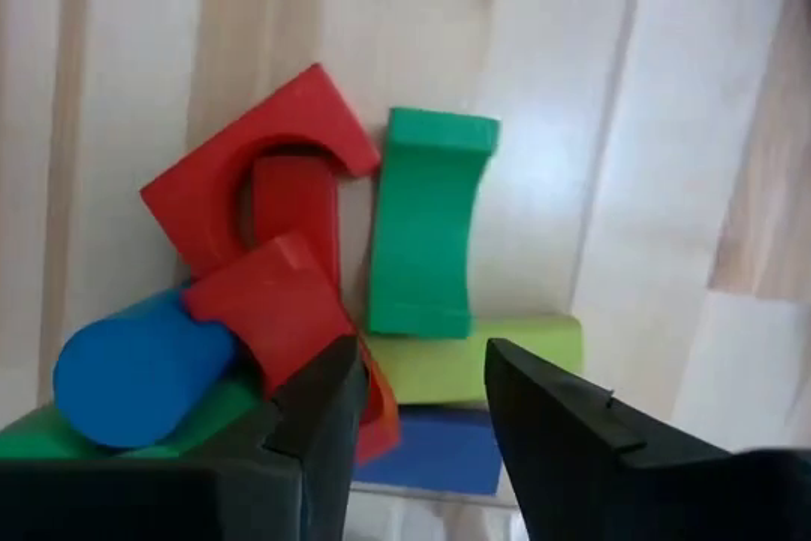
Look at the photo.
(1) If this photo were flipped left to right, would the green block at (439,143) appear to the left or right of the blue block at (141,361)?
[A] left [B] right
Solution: [A]
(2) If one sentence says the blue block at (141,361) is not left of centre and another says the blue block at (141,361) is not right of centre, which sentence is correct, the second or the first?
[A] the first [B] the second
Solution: [B]
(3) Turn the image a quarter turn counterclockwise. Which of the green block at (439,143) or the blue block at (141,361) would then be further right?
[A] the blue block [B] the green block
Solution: [A]
